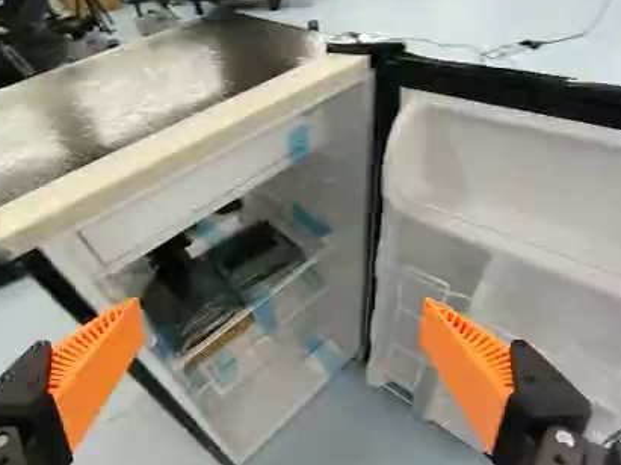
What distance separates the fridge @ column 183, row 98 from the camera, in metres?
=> 0.399 m.
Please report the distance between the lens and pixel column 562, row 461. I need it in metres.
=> 0.104 m.
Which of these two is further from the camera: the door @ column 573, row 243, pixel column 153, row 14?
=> Pixel column 153, row 14.
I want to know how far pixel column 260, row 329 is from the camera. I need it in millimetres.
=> 769 mm.
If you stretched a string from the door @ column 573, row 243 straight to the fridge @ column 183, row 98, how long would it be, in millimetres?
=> 467 mm.
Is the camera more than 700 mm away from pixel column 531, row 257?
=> No.
